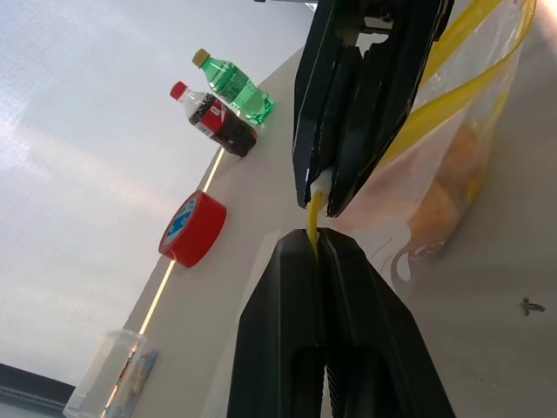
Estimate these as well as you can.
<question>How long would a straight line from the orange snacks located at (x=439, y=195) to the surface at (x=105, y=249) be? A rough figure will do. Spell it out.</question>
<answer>Seventy-seven centimetres</answer>
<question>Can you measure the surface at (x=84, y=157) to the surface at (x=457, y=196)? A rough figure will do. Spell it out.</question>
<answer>Eighty-one centimetres</answer>
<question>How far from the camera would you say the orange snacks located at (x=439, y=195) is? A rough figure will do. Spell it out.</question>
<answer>Twenty centimetres</answer>
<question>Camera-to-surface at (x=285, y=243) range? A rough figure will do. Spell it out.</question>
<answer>Eight centimetres</answer>
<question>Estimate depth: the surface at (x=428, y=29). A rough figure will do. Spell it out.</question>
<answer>Nine centimetres</answer>
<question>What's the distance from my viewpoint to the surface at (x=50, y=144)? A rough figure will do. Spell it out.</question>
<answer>Seventy-four centimetres</answer>
